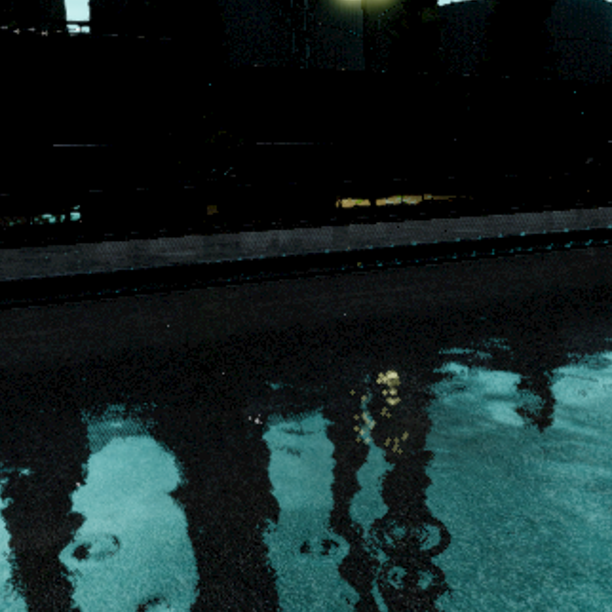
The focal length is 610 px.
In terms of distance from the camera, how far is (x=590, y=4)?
131 feet

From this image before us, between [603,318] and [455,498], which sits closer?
[455,498]

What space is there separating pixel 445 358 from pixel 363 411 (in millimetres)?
1205

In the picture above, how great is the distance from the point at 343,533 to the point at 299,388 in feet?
5.37

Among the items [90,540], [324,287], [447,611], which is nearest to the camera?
[447,611]

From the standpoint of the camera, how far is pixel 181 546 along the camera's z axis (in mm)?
2401

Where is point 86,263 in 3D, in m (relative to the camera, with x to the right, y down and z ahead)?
(-3.30, -0.69, 9.09)

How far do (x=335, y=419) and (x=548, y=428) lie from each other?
1100mm

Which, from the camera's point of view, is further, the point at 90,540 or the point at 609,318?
the point at 609,318

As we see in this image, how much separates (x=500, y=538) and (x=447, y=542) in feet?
0.64

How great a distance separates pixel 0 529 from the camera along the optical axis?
8.36ft

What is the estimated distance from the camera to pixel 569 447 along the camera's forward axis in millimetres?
3094

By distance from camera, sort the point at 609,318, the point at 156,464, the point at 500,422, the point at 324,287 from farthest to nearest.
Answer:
1. the point at 324,287
2. the point at 609,318
3. the point at 500,422
4. the point at 156,464

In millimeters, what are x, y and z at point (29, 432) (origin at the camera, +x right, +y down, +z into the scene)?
(-1520, 659, 3489)

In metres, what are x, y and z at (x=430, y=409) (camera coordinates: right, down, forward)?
(0.70, 0.55, 3.62)

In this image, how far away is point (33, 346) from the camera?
5.34m

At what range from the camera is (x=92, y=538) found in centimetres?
247

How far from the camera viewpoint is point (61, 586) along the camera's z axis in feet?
7.22

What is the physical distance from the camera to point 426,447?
314 centimetres

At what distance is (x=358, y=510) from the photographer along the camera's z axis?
8.54 ft

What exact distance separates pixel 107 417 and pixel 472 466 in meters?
2.03

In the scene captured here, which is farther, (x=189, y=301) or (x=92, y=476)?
(x=189, y=301)

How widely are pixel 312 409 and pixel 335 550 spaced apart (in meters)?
1.36
